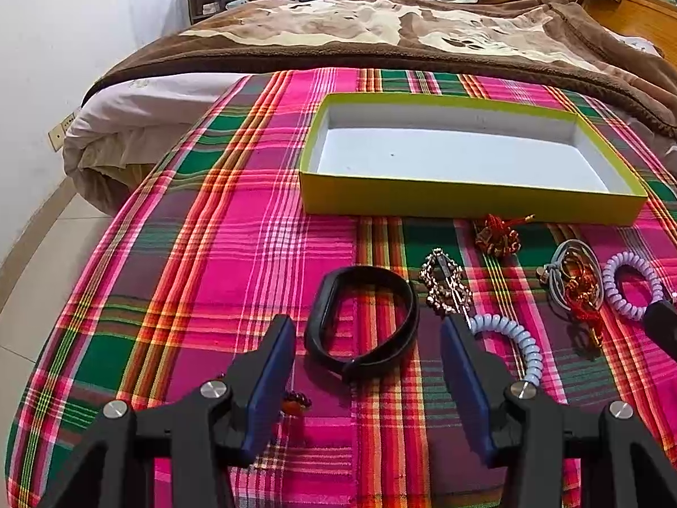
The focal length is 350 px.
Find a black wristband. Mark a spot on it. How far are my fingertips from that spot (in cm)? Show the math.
Where the fingertips would meet: pixel (365, 323), depth ≈ 13.1 cm
Black wristband: pixel (382, 357), depth ≈ 15.5 cm
Ahead = object depth − fingertip depth = 15.5 − 13.1 = 2.4 cm
Right of the fingertips ≈ 0.8 cm
Down from the fingertips ≈ 2.3 cm
Straight-line distance = √(ahead² + right² + down²) = √(2.4² + 0.8² + 2.3²) = 3.4 cm
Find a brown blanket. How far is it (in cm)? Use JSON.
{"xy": [536, 39], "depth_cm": 110.7}
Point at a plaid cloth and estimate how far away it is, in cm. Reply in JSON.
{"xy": [370, 485], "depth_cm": 11.8}
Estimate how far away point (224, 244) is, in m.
0.22
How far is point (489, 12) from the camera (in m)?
1.49
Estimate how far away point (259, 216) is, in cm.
23.9
